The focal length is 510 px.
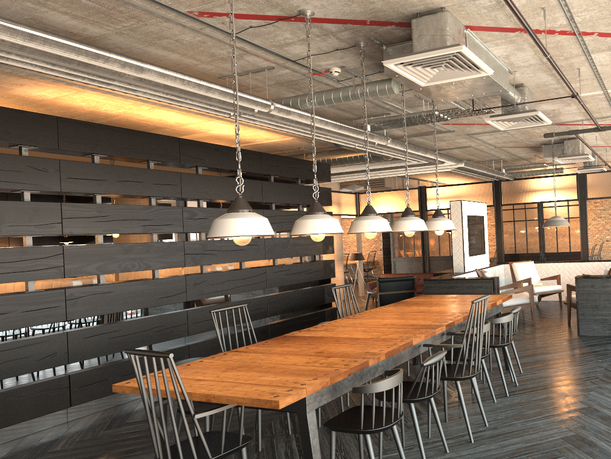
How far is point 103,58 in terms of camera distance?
376 centimetres

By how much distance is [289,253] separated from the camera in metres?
7.63

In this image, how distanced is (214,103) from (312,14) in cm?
135

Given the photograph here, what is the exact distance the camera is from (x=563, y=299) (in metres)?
9.50

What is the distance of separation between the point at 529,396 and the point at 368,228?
2136 mm

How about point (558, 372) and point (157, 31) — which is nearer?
point (157, 31)

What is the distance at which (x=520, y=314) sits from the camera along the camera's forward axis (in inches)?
332

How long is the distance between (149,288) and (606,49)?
16.8 feet

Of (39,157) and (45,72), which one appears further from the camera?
(39,157)

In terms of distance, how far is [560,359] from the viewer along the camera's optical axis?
5.24 m

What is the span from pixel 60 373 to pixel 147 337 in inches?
31.4

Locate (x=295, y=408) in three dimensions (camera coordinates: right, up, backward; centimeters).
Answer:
(-4, -91, -272)

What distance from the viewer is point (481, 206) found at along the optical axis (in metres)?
9.41

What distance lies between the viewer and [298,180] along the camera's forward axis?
8060 mm

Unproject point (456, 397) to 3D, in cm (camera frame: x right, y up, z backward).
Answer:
(135, -155, -447)

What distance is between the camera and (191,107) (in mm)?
4904

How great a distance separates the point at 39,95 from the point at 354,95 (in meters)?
3.23

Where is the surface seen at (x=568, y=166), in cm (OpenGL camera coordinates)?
(645, 162, -1158)

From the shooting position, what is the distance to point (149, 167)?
624 cm

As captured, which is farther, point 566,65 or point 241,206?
point 566,65

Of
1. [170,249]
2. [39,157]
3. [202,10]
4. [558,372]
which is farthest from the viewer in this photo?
[170,249]

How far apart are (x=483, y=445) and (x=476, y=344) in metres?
0.71

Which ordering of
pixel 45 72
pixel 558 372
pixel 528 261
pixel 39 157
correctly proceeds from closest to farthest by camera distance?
pixel 45 72 < pixel 558 372 < pixel 39 157 < pixel 528 261
